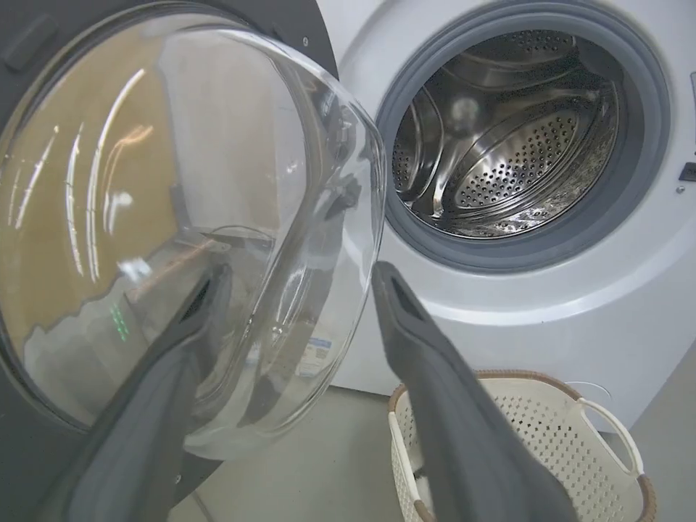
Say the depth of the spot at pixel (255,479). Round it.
58 centimetres.
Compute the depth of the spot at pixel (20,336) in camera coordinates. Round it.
15 centimetres.
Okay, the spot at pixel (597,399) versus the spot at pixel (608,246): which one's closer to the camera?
The spot at pixel (608,246).
